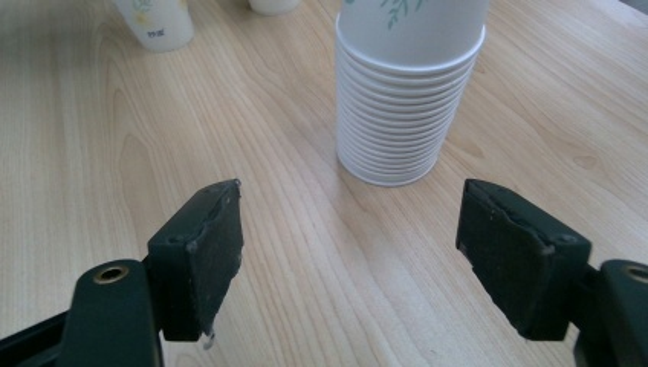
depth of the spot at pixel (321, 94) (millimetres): 274
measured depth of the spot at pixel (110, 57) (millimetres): 315
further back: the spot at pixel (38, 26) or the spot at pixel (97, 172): spot at pixel (38, 26)
